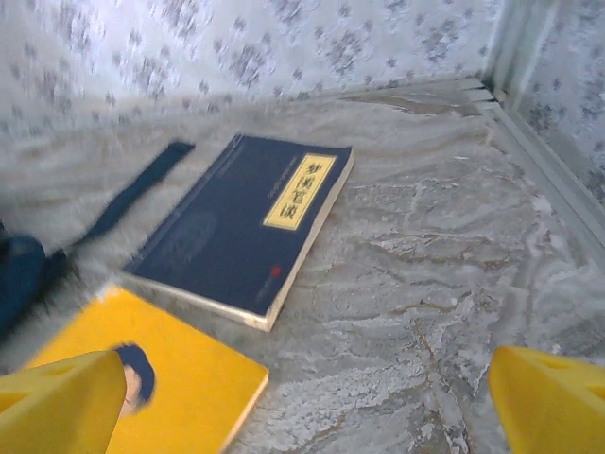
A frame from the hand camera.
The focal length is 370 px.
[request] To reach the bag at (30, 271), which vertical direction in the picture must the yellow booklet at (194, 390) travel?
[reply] Up
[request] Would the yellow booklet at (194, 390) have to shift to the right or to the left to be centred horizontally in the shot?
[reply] Right
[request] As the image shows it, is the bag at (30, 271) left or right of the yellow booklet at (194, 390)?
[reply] Left
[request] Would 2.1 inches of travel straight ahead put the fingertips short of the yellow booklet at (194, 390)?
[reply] Yes
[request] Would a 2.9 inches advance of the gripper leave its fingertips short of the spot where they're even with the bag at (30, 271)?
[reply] Yes
